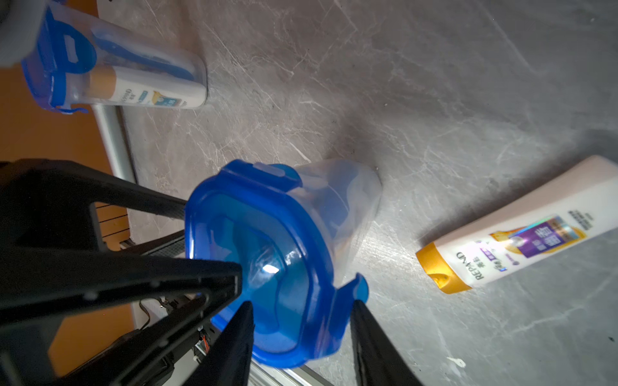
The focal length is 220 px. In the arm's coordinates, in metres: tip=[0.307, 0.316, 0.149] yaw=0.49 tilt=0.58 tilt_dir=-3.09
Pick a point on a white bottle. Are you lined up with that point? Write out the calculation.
White bottle: at (473, 261)
Where the gripper would land: (303, 311)
Gap right in the picture ≈ 0.074 m
Gap up in the picture ≈ -0.014 m, after correcting for the viewing angle (in raw pixels, the point is above the landing spot)
Picture right, in the arm's axes = (cos(yaw), sin(yaw)) = (cos(0.49), sin(0.49)) = (0.882, 0.471)
Picture up, in the arm's axes = (-sin(yaw), cos(yaw)) = (-0.471, 0.882)
Move = gap right * picture right + gap up * picture up = 0.074 * (0.882, 0.471) + (-0.014) * (-0.471, 0.882) = (0.072, 0.023) m
Goal = tip + move = (0.307, 0.316) + (0.072, 0.023) = (0.379, 0.339) m
Distance to move = sqrt(0.072^2 + 0.023^2) = 0.076 m
Lined up (within 0.02 m)? 0.076 >= 0.02, so no
